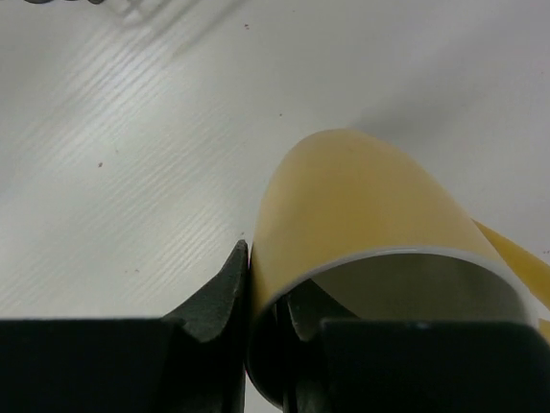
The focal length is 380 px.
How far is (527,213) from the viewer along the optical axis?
0.938ft

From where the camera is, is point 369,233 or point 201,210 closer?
point 369,233

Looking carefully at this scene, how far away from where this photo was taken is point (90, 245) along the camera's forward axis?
0.905 feet

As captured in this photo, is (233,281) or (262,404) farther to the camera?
(262,404)

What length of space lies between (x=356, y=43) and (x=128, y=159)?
174 millimetres

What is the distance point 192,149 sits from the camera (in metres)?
0.259

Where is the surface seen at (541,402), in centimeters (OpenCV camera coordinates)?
(2.2, 1.6, 3.1)

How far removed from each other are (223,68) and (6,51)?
0.461 ft

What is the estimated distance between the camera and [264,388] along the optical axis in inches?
4.20

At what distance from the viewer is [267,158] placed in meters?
0.264

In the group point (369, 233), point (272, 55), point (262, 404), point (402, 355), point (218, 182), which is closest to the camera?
point (402, 355)

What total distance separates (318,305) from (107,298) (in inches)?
9.88

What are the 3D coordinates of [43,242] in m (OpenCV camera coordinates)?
(-0.172, 0.027, 0.273)

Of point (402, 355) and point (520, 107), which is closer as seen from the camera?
point (402, 355)

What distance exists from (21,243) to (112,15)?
0.176 metres

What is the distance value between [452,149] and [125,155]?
23.2cm

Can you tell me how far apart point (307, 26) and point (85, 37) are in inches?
5.64

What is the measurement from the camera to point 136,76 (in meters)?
0.243

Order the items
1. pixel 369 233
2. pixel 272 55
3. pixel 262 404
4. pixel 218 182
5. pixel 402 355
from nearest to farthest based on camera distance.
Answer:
pixel 402 355 < pixel 369 233 < pixel 272 55 < pixel 218 182 < pixel 262 404

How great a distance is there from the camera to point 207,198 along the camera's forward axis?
0.885ft

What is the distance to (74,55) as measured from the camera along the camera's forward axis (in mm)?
238

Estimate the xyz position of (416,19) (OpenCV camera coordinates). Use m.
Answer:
(0.092, -0.122, 0.242)

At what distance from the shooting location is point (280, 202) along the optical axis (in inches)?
5.07
